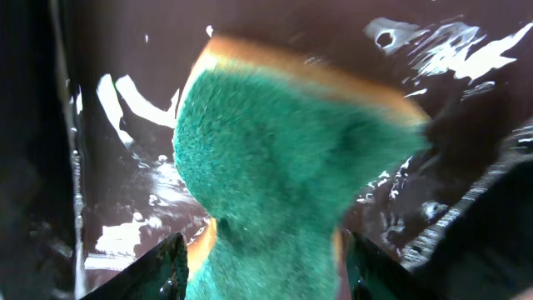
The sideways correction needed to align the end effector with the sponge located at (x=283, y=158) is 0.6 centimeters right.
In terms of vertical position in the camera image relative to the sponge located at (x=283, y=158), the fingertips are further down.
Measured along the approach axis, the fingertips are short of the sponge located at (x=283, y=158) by 0.6 centimeters.
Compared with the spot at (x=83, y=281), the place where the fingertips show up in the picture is higher.
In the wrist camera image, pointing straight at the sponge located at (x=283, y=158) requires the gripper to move up.
